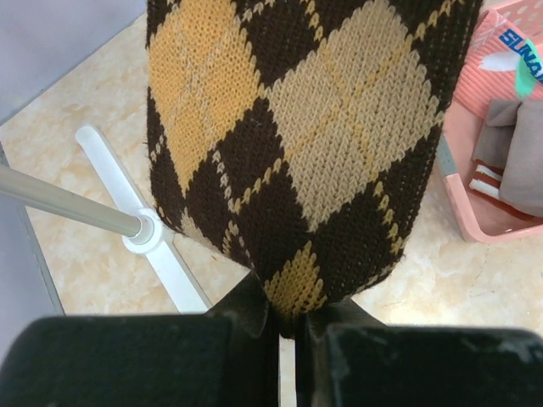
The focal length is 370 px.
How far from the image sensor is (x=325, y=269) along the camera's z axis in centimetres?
8.0

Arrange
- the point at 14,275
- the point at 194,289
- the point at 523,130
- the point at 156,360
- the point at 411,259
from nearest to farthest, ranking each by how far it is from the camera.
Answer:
1. the point at 156,360
2. the point at 523,130
3. the point at 411,259
4. the point at 194,289
5. the point at 14,275

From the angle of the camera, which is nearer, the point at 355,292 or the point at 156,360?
the point at 156,360

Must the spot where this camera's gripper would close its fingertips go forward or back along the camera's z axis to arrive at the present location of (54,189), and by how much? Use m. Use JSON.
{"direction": "forward", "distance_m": 0.167}

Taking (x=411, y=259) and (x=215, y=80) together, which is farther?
(x=411, y=259)

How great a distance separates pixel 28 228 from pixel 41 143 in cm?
12.8

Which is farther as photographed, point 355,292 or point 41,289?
point 41,289

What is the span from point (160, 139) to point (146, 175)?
0.420 m

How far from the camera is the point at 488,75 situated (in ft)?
1.208

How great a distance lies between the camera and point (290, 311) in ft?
0.270

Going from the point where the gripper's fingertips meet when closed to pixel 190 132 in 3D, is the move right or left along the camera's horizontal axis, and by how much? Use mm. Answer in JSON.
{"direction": "left", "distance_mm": 28}

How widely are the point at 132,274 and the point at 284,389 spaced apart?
0.436 m

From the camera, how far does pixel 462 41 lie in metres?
0.068

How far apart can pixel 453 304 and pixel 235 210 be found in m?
0.344

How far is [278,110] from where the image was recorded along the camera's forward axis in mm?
82

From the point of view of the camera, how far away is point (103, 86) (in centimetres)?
55.3

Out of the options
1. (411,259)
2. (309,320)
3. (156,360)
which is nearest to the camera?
(156,360)

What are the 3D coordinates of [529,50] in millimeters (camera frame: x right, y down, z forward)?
(252, -149, 341)

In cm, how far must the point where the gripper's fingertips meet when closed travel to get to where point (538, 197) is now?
29.7

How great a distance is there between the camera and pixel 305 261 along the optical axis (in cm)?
8.2

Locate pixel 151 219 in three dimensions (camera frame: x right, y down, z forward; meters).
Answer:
(-0.143, 0.019, 0.447)

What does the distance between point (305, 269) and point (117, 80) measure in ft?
1.832

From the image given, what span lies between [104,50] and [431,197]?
51.8 cm

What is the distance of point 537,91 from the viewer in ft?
1.194

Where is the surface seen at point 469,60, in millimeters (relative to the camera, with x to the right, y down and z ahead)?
(204, -147, 365)

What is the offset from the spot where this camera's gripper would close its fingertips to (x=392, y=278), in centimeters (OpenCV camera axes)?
(12.0, 6.0, 23.0)

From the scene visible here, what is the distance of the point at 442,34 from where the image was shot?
6.9 cm
